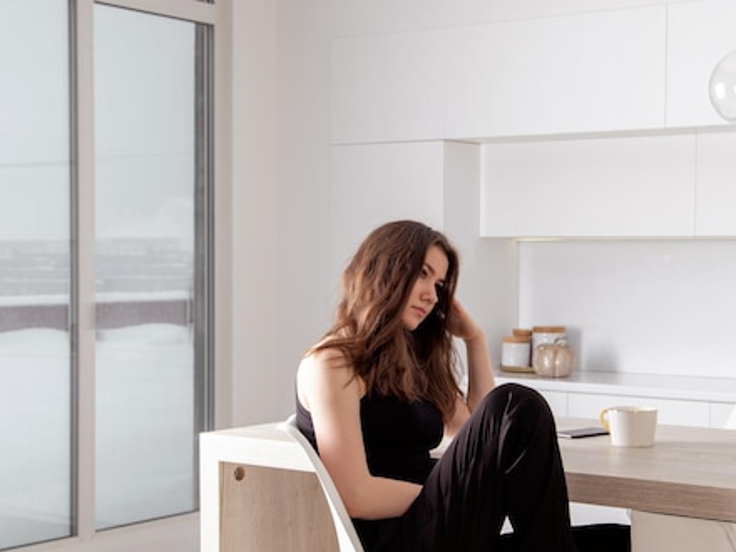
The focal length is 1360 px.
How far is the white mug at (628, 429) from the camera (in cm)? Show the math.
Edge pixels: (600, 423), (657, 423)
Actual size ≈ 12.7 cm
Size in the image = 657 - 600 = 57 px
Depth = focal length * actual size / size in the image = 1360 * 12.7 / 57 = 303.0 cm
